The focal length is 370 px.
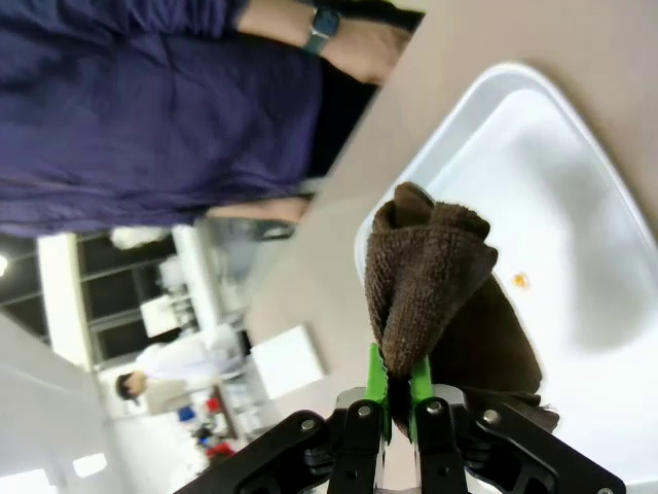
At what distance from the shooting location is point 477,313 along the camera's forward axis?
0.14 meters

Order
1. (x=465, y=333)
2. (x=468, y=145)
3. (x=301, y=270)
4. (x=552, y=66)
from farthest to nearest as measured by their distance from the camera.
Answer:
(x=301, y=270), (x=468, y=145), (x=552, y=66), (x=465, y=333)

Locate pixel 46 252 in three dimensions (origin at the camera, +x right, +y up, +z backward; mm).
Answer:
(-4519, 93, -4957)

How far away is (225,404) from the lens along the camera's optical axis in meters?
2.15

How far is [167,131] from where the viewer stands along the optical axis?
416mm

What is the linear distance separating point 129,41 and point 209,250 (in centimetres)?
187.3

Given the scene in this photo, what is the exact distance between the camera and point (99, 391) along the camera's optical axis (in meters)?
5.28

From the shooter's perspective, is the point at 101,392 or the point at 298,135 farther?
the point at 101,392

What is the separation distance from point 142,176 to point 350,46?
314mm

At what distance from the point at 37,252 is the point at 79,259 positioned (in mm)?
808

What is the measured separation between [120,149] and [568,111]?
1.507ft

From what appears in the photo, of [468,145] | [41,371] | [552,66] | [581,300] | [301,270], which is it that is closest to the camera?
[552,66]

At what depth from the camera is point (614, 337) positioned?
20.4 cm

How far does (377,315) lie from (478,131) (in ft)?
0.71

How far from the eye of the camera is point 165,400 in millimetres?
5776

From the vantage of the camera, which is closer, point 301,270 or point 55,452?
point 301,270

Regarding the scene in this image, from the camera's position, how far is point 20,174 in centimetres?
36.1

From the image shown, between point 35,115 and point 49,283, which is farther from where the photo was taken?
point 49,283

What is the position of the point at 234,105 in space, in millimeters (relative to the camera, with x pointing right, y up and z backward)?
(-110, 189, -429)

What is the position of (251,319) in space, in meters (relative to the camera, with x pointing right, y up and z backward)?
(-0.209, -0.176, -1.059)

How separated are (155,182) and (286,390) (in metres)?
0.42

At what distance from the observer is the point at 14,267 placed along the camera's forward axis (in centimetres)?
458.5

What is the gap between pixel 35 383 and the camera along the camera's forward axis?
2807 millimetres
